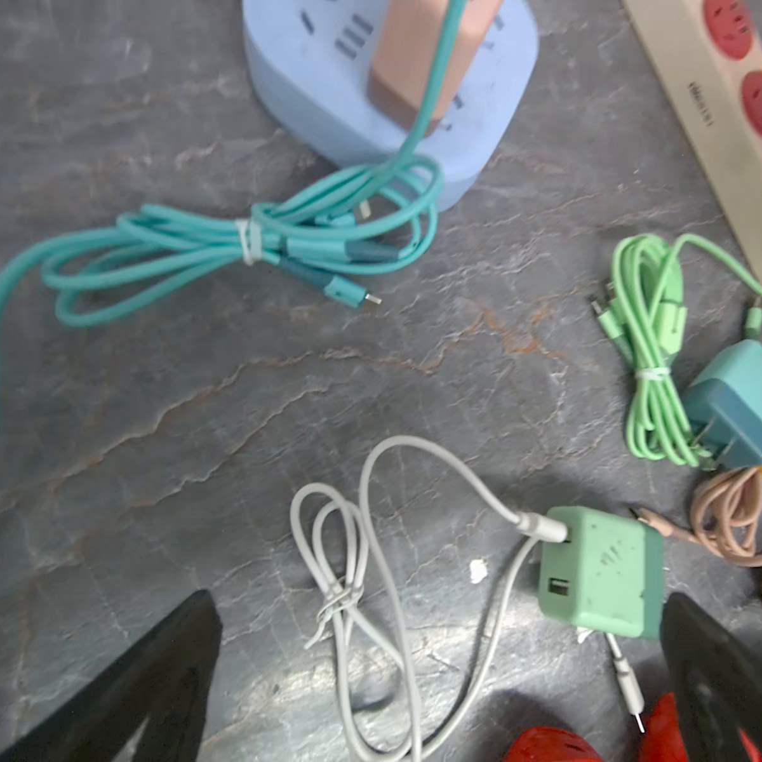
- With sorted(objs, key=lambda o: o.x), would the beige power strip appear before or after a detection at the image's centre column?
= after
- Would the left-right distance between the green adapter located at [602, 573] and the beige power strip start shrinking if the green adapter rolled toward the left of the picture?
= no
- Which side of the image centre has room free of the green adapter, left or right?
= left
